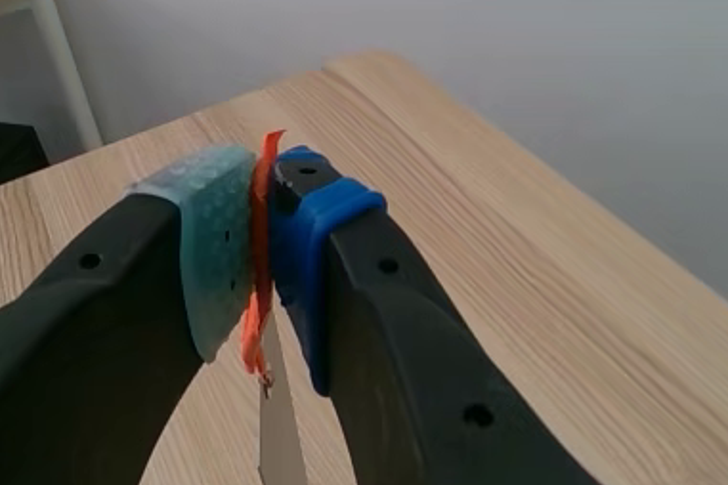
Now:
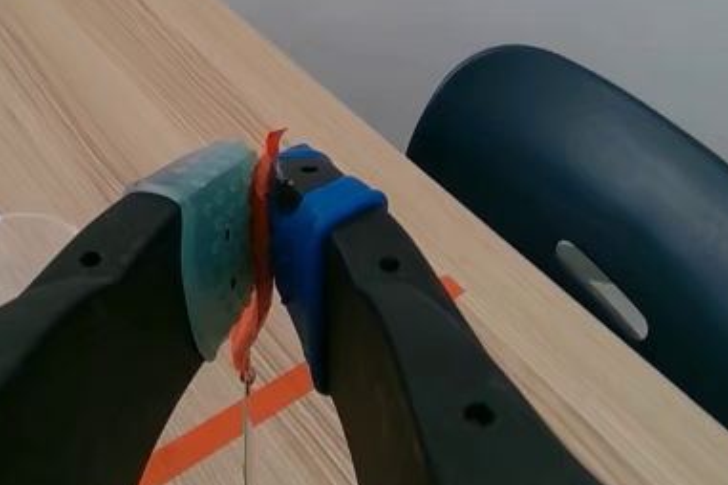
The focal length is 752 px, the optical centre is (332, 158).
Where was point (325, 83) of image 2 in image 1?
[613, 203]
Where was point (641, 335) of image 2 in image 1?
out of view
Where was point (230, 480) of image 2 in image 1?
out of view
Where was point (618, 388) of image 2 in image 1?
out of view
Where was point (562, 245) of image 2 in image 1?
out of view
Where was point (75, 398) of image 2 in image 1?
on the gripper
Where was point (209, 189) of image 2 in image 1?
on the gripper
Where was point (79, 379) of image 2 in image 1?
on the gripper
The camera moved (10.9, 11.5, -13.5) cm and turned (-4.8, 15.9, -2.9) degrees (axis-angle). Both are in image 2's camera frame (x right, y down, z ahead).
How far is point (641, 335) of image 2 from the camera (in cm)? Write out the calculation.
In image 1: out of view, so can't triangulate
Depth by eye ≈ 59.4 cm
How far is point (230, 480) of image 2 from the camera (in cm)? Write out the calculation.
In image 1: out of view, so can't triangulate
Depth by eye ≈ 43.3 cm
